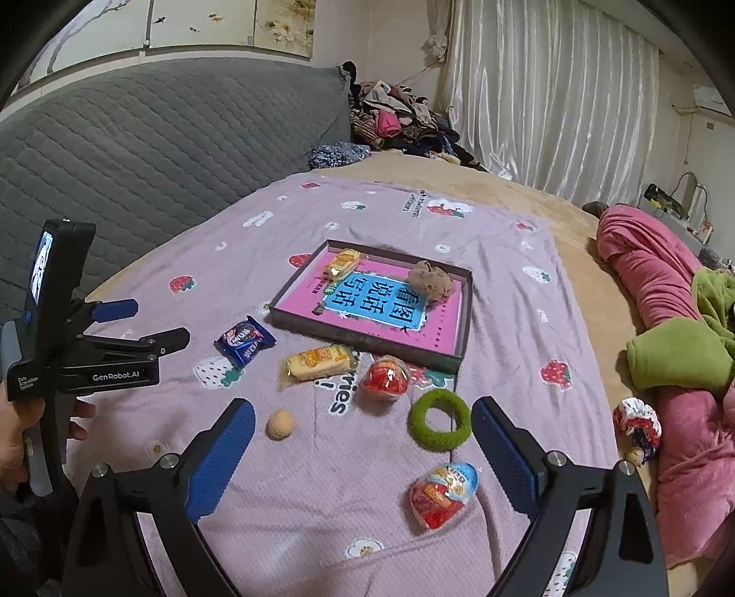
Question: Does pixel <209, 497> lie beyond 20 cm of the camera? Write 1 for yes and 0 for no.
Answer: 0

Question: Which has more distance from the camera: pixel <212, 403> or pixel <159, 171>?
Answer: pixel <159, 171>

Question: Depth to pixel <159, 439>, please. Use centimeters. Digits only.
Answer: 26.4

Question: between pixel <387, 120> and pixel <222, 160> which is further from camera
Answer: pixel <387, 120>

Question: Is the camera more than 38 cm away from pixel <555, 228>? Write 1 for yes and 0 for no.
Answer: 1

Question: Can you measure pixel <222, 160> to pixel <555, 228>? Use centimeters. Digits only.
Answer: 123.1

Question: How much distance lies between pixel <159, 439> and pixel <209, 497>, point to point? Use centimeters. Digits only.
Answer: 30.5

